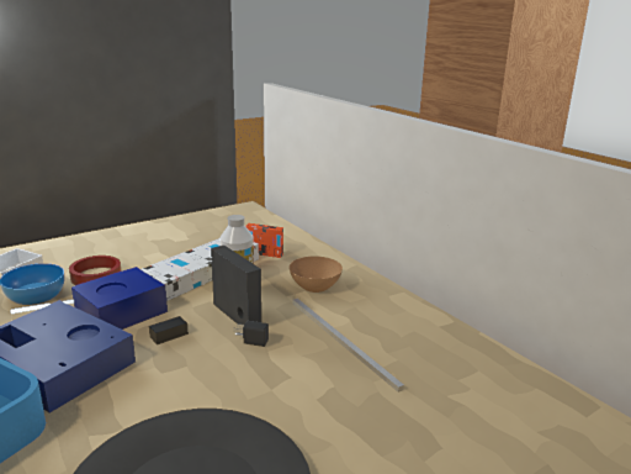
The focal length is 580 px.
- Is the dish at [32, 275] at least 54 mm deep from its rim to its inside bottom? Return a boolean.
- false
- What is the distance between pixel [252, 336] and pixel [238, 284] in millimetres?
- 85 mm
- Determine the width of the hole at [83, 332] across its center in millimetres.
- 44 mm
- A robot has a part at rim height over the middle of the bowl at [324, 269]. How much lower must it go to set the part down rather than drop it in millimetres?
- 35 mm
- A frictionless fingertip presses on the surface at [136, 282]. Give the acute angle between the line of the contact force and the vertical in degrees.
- 0°
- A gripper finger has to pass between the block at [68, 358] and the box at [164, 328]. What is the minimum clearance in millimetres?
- 47 mm
